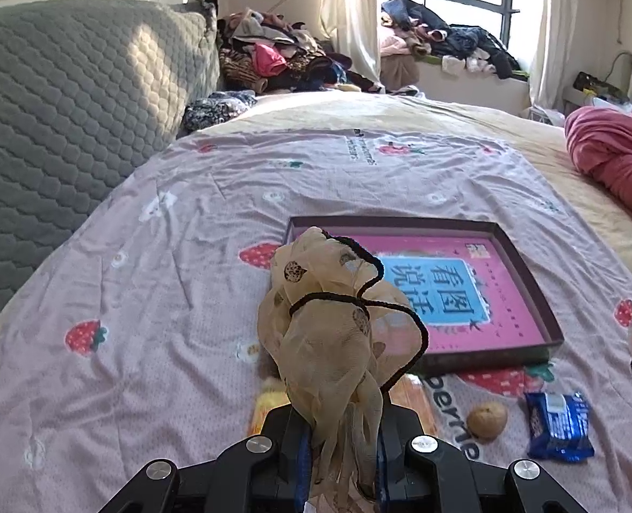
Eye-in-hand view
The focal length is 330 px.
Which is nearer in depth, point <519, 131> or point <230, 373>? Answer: Point <230, 373>
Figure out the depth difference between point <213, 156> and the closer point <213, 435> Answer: 49.1 centimeters
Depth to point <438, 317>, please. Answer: 33.9 centimeters
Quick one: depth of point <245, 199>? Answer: 55.0 centimeters
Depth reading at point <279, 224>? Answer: 49.3 centimeters
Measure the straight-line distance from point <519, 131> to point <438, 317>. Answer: 116.4 centimeters
